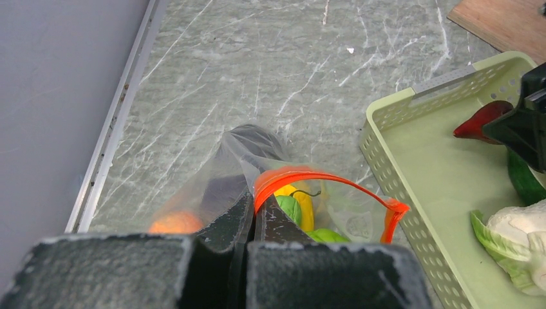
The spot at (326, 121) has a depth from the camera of 16 inches.
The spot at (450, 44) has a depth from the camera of 17 inches.
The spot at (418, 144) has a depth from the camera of 15 inches.
